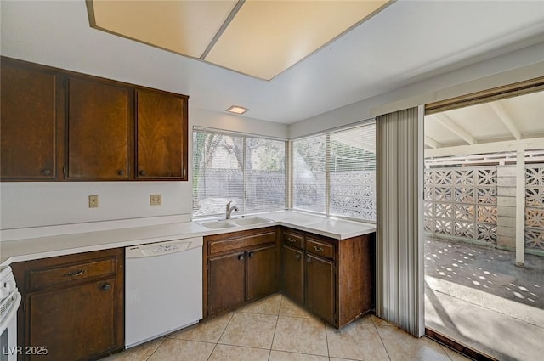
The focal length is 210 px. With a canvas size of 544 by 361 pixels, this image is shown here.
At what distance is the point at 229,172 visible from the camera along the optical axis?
9.83 feet

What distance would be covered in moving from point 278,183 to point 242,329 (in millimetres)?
2038

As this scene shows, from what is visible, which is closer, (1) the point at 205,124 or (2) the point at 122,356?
(2) the point at 122,356

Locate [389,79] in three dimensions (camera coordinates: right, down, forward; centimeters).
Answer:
(107, -92, 192)

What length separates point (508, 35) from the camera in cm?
130

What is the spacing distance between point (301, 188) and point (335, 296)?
1716mm

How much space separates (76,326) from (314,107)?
3043mm

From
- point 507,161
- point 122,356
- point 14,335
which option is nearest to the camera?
point 14,335

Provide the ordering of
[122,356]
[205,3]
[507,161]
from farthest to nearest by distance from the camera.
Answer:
1. [507,161]
2. [122,356]
3. [205,3]

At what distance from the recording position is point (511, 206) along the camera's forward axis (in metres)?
2.20

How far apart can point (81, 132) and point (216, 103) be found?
130cm

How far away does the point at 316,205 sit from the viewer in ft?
10.3

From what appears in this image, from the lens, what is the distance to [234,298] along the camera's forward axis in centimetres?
227

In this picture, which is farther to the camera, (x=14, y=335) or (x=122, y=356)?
(x=122, y=356)

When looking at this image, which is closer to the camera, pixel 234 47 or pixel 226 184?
pixel 234 47

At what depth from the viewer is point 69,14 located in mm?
1124

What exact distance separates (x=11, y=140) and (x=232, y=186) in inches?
79.5

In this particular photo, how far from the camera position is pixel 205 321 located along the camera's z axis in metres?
2.12

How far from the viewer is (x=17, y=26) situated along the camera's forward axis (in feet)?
4.02

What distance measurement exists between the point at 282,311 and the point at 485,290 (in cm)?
218

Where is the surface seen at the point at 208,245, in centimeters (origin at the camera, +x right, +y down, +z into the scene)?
(-63, 65, 212)

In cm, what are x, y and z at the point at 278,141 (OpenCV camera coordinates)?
(11, -65, 352)

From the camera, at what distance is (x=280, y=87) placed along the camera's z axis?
2.06 m
